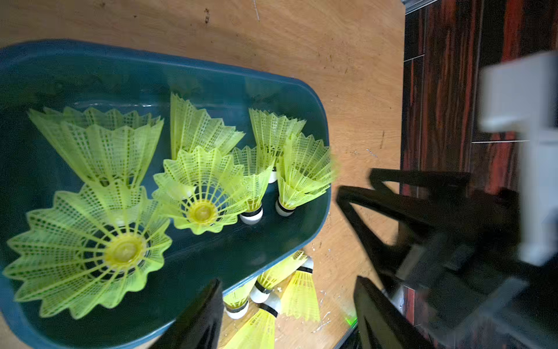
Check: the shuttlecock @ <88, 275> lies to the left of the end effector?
Yes.
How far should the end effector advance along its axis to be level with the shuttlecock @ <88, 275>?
0.015 metres.
